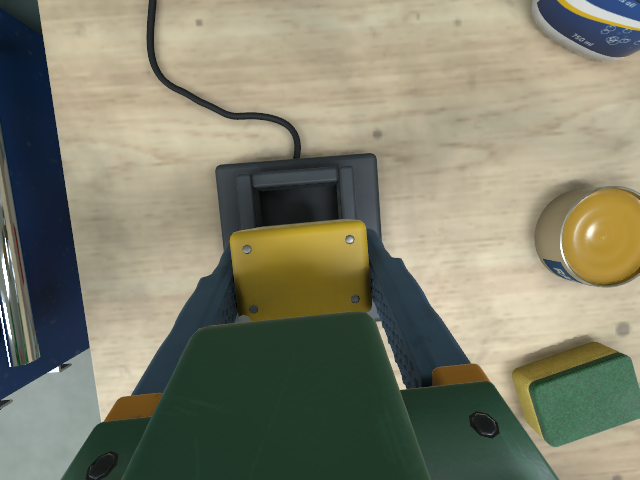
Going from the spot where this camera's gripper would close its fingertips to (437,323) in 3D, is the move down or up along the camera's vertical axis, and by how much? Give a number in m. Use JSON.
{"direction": "down", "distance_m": 0.021}

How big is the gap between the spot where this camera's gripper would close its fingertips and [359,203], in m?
0.100

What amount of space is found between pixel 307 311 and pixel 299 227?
0.037m

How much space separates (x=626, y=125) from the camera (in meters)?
0.280

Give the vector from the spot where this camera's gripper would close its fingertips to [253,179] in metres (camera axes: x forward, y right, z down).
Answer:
(0.051, -0.040, -0.050)

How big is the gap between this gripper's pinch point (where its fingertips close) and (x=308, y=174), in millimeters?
74

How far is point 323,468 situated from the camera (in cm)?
2.8

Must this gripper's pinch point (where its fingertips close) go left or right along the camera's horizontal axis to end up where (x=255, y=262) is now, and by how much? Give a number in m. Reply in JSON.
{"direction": "left", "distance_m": 0.018}

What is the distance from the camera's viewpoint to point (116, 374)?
29.0 centimetres

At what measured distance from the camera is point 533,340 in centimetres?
29.6

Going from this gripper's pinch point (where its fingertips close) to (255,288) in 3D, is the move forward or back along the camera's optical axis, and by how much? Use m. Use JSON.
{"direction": "back", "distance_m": 0.042}

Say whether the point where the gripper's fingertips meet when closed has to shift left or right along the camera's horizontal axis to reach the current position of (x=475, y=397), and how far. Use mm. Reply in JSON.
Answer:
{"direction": "right", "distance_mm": 40}

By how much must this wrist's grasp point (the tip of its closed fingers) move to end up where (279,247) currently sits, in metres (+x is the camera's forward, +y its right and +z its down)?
(-0.043, -0.008, -0.001)

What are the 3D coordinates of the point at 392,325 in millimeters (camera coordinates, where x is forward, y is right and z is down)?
(97, 24, 28)

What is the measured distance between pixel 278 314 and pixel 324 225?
0.142 ft

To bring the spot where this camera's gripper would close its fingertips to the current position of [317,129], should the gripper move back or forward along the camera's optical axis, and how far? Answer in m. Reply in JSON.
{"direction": "forward", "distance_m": 0.107}

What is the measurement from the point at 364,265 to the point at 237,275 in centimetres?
5.5

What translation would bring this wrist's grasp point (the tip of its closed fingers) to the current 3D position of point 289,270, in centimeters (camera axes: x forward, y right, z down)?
(-4.3, -0.3, 0.8)

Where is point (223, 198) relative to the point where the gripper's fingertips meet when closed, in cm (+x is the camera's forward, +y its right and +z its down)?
(8.1, -7.2, -4.0)

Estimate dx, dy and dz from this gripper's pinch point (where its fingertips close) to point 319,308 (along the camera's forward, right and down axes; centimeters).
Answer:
(-4.1, 0.9, 2.5)
